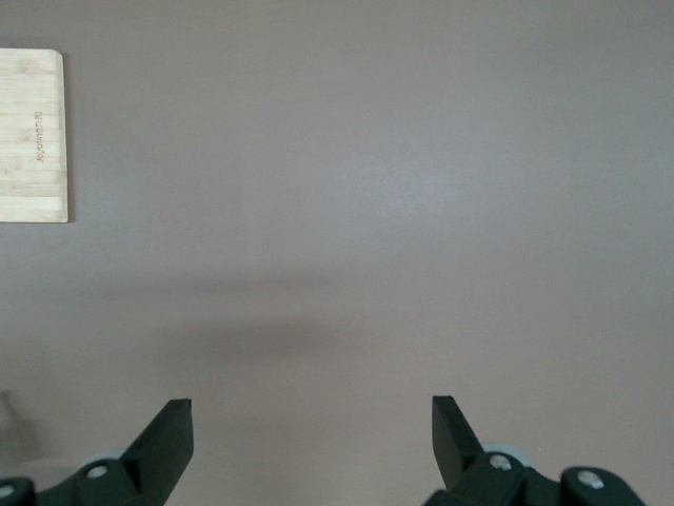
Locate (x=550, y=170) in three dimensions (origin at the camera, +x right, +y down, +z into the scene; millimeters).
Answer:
(302, -121, 581)

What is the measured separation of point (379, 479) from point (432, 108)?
21.90 inches

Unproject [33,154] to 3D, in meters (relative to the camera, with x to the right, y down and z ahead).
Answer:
(-0.437, -0.143, 0.575)

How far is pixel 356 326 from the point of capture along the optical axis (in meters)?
0.601

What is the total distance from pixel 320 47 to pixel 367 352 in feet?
1.454

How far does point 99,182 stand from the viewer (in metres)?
0.591

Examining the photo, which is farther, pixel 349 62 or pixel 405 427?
pixel 405 427

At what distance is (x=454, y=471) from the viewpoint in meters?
0.121

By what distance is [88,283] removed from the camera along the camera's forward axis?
1.975 ft

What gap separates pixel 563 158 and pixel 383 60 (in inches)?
11.52

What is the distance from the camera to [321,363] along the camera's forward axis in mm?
606

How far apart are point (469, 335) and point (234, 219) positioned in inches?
15.11

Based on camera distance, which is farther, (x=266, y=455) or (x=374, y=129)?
(x=266, y=455)

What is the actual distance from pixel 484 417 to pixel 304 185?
43.8 cm

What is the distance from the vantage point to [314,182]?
58.7 cm

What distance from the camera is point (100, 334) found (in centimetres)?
60.8

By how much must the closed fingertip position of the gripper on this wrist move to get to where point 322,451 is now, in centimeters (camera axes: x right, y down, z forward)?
(-1.5, 23.9, 45.2)

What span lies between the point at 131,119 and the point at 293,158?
241mm

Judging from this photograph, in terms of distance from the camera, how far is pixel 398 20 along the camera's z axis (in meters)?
0.569

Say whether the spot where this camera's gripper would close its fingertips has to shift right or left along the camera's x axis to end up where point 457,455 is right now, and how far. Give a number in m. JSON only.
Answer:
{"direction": "right", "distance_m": 0.044}

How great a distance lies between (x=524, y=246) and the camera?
23.20 inches

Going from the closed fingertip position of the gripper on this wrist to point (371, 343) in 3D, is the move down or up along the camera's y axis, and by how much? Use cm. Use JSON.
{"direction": "down", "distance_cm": 7.1}

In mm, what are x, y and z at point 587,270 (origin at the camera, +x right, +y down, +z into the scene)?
(361, 23, 590)

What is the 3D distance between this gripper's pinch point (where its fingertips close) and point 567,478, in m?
0.094
